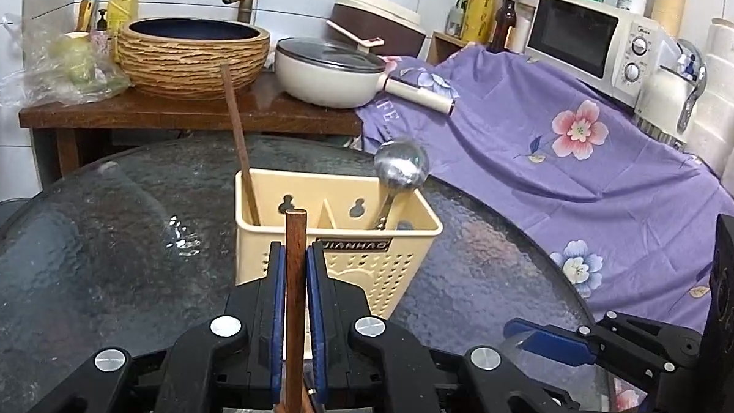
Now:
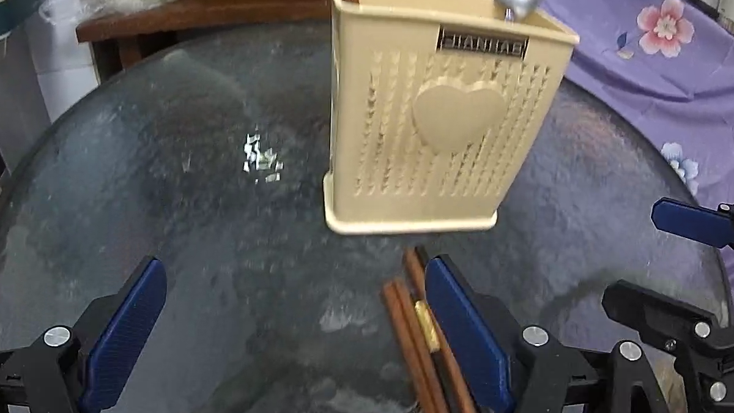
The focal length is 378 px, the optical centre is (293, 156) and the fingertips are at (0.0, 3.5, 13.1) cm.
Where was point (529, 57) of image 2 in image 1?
[393, 249]
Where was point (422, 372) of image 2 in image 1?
out of view
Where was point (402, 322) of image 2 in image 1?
out of view
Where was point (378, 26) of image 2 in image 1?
[266, 238]
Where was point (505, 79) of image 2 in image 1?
[372, 264]
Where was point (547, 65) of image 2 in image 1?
[409, 252]
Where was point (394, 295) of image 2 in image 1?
[283, 411]
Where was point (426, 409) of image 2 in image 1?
out of view
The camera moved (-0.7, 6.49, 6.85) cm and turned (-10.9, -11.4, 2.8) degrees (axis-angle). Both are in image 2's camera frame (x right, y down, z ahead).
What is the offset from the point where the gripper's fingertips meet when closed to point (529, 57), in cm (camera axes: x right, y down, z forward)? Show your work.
Match in image 1: (393, 249)
Lens distortion: too large to triangulate
Estimated depth ≈ 16.6 cm
Right of the camera ≈ 12.4 cm
Down from the camera ≈ -5.2 cm
Offset = (right, down, depth) − fingertips = (12.4, -5.2, 16.6) − (0.0, 3.5, 13.1) = (12.4, -8.7, 3.5) cm
Between the fingers? no
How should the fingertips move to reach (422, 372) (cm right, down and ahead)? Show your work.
Match in image 1: out of view, so can't triangulate
Estimated depth ≈ 16.8 cm
Right of the camera ≈ 6.8 cm
Down from the camera ≈ 11.4 cm
Offset = (right, down, depth) − fingertips = (6.8, 11.4, 16.8) − (0.0, 3.5, 13.1) = (6.8, 7.9, 3.7) cm
Between the fingers? no
